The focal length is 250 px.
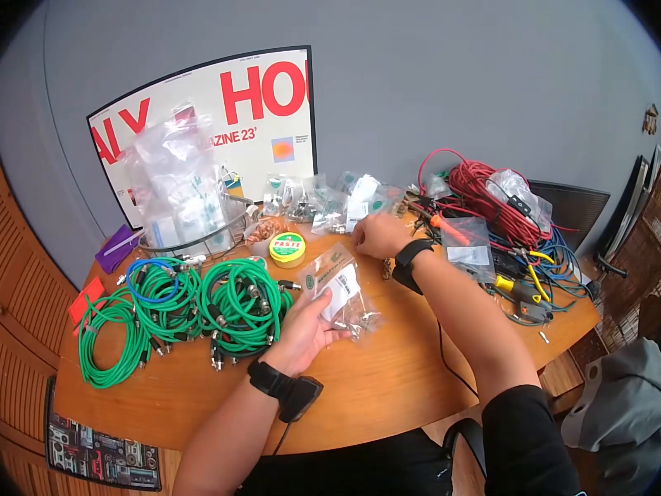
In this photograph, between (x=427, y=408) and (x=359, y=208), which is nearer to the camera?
(x=427, y=408)

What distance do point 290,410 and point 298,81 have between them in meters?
0.607

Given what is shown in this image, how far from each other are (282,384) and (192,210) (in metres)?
0.394

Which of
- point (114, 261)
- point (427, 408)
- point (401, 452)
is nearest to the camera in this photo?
point (427, 408)

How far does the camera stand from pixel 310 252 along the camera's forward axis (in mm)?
543

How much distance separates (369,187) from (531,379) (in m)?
0.562

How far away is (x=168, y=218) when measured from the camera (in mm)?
465

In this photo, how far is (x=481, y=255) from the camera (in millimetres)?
487

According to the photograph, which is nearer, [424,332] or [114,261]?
[424,332]

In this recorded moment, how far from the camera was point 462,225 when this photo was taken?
21.42 inches

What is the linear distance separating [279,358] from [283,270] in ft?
0.803

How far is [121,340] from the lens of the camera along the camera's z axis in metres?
0.397

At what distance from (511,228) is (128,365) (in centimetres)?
84.5

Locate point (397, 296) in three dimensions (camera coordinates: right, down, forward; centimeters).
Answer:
(12.5, 8.9, 45.4)

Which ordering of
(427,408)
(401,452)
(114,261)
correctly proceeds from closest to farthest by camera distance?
(427,408), (401,452), (114,261)

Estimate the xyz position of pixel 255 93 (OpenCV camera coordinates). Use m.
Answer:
(-0.166, -0.343, 0.467)

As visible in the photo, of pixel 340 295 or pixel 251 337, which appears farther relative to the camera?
pixel 340 295

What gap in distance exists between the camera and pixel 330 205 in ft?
1.929

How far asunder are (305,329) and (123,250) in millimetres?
573

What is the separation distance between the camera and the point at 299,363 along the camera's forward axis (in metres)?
0.316

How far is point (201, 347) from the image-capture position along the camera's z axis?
37.4 cm

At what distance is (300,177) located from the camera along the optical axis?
62.8 cm

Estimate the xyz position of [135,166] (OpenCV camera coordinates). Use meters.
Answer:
(-0.441, -0.191, 0.424)
